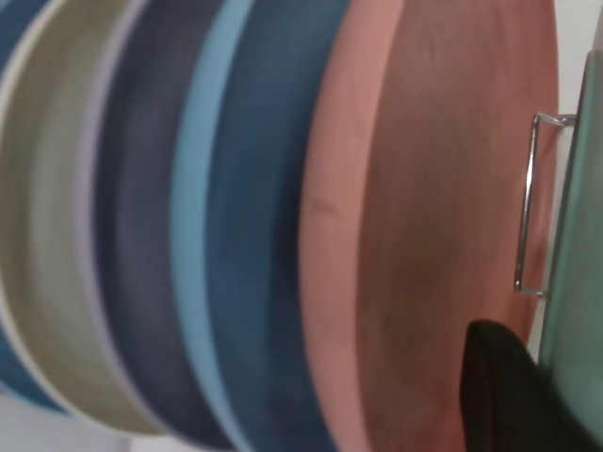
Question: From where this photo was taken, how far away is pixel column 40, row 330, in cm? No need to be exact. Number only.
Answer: 21

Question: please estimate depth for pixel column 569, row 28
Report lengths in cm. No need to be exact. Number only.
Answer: 28

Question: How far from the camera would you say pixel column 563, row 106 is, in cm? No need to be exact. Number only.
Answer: 28

